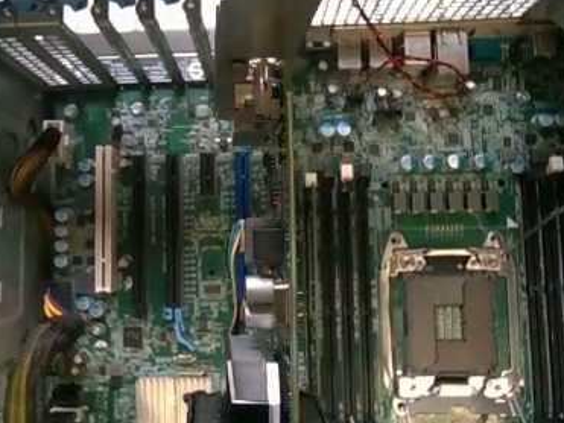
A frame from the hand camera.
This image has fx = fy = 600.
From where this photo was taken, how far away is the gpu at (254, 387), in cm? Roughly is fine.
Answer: 13 centimetres
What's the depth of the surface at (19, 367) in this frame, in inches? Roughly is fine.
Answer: 10 inches
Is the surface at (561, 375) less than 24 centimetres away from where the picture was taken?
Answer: No
